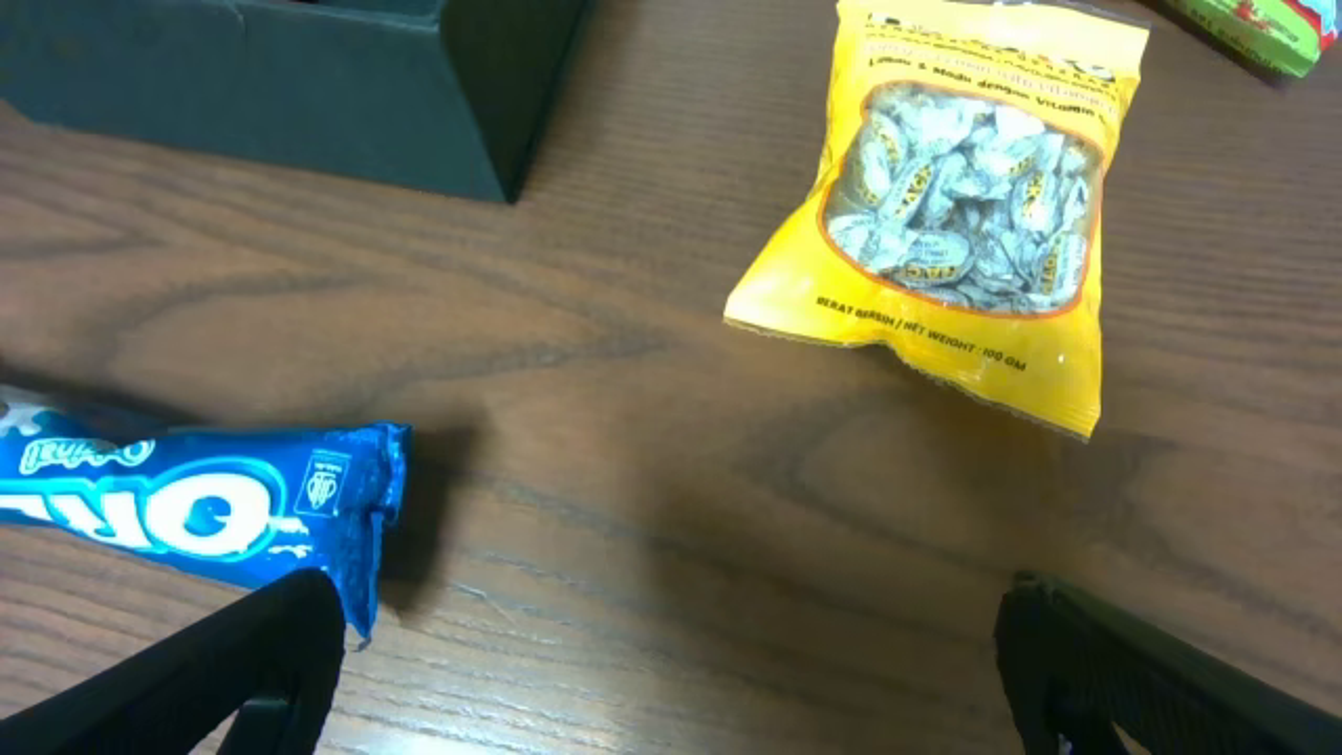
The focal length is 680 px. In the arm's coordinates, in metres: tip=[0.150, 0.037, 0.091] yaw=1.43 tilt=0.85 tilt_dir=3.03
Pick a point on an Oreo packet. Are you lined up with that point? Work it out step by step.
Oreo packet: pixel (244, 506)
Spot straight below the gripper: (679, 650)
Gap right in the picture ≈ -0.108 m
Gap up in the picture ≈ 0.030 m
Picture right, in the arm's axes = (cos(yaw), sin(yaw)) = (cos(1.43), sin(1.43)) = (0.140, 0.990)
Picture up, in the arm's axes = (-sin(yaw), cos(yaw)) = (-0.990, 0.140)
Move = gap right × picture right + gap up × picture up = -0.108 × (0.140, 0.990) + 0.030 × (-0.990, 0.140) = (-0.045, -0.103) m
Target = tip + move = (0.150, 0.037) + (-0.045, -0.103) = (0.105, -0.066) m
Length of the move = √((-0.045)² + (-0.103)²) = 0.112 m
Lined up (within 0.02 m)? 0.112 ≥ 0.02, so no
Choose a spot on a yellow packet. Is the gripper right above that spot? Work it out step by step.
Yellow packet: pixel (929, 259)
Spot straight below the gripper: (679, 650)
Gap right in the picture ≈ 0.075 m
Gap up in the picture ≈ 0.107 m
Picture right, in the arm's axes = (cos(yaw), sin(yaw)) = (cos(1.43), sin(1.43)) = (0.140, 0.990)
Picture up, in the arm's axes = (-sin(yaw), cos(yaw)) = (-0.990, 0.140)
Move = gap right × picture right + gap up × picture up = 0.075 × (0.140, 0.990) + 0.107 × (-0.990, 0.140) = (-0.095, 0.089) m
Target = tip + move = (0.150, 0.037) + (-0.095, 0.089) = (0.055, 0.126) m
Length of the move = √((-0.095)² + 0.089²) = 0.130 m
Lined up (within 0.02 m)? 0.130 ≥ 0.02, so no
